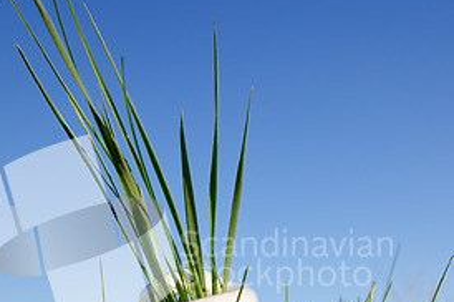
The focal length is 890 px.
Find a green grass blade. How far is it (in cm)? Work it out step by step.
Position in the image: (212, 178)
Edges: (212, 291), (216, 35)
Size in the image = √((216 − 212)² + (291 − 35)²) = 256 px
True size ≈ 10.3 cm
Depth = focal length × true size / size in the image = 890 × 10.3 / 256 = 35.8 cm
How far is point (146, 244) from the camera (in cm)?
35.7
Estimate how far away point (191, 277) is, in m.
0.360
